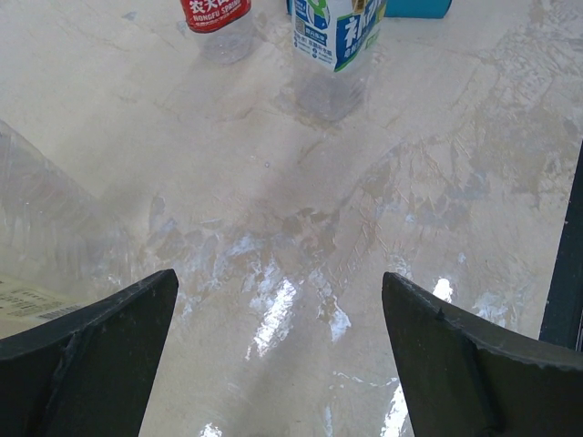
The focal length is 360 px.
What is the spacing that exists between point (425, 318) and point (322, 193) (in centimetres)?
22.8

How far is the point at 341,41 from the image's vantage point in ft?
0.872

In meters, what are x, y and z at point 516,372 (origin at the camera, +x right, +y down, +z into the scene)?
(0.040, 0.027, 0.064)

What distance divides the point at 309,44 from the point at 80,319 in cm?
26.9

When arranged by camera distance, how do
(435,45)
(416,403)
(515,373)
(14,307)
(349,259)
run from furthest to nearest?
1. (435,45)
2. (349,259)
3. (14,307)
4. (416,403)
5. (515,373)

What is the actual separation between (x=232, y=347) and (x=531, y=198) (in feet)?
0.952

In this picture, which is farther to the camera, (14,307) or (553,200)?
(553,200)

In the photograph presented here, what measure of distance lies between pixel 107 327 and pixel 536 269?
1.044ft

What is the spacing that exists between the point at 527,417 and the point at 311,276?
23.2 cm

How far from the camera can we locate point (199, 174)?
335 millimetres

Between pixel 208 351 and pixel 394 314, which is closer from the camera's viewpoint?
pixel 394 314

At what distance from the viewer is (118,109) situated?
1.216ft

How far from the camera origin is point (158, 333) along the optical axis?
0.416ft

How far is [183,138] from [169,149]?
0.058 ft

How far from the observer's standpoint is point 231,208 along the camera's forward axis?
0.320 meters

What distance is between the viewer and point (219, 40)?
14.40 inches

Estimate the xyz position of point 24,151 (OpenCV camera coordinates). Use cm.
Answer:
(-14.4, -3.7, 18.5)

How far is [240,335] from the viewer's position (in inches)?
10.76

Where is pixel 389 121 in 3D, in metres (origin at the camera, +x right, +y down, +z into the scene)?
(0.093, -0.101, 0.357)

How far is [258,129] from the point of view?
1.168 feet

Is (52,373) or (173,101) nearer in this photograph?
(52,373)

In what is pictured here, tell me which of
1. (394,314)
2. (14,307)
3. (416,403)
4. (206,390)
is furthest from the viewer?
(206,390)

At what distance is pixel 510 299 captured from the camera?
0.922 ft
